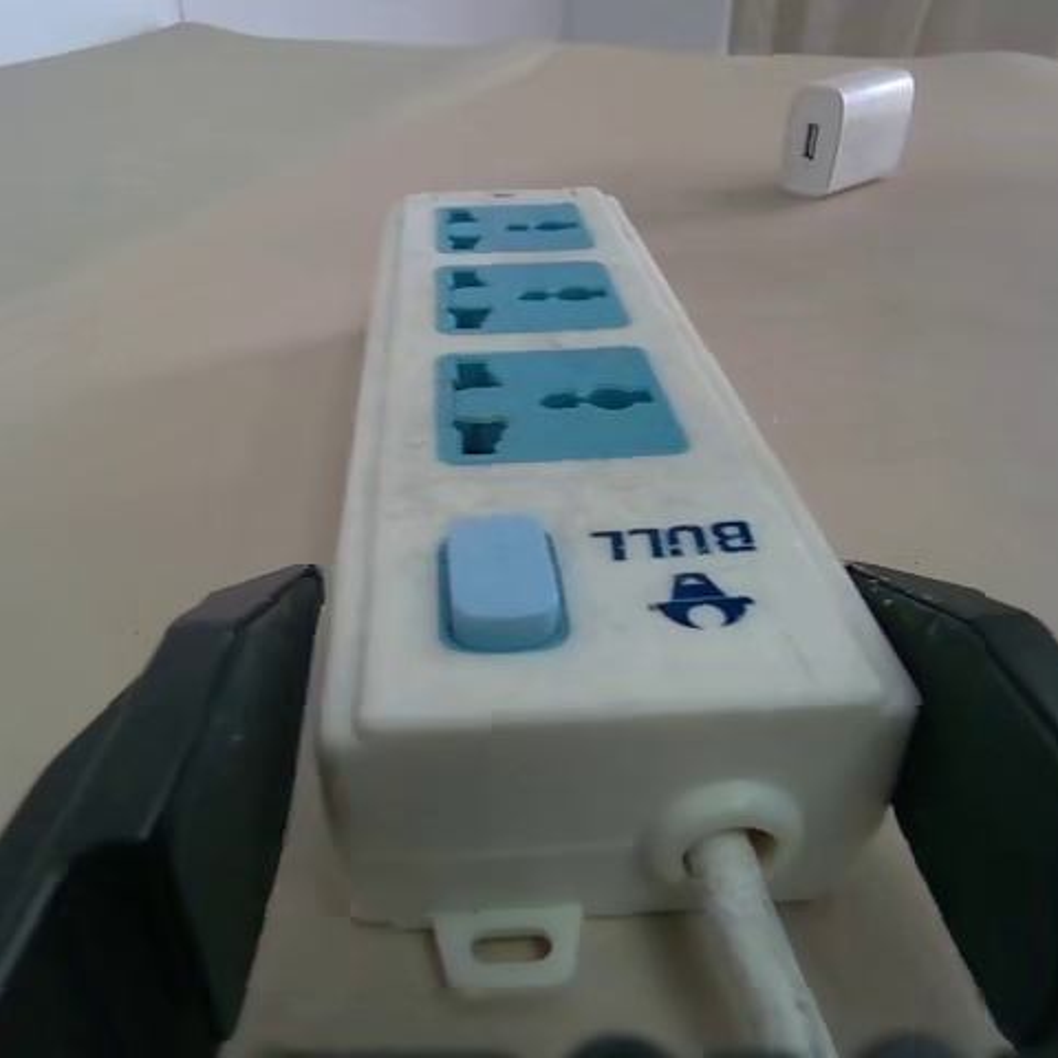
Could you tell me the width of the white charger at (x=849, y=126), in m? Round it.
Looks like 0.04 metres.
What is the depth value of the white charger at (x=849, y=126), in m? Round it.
It's roughly 0.29 metres from the lens.
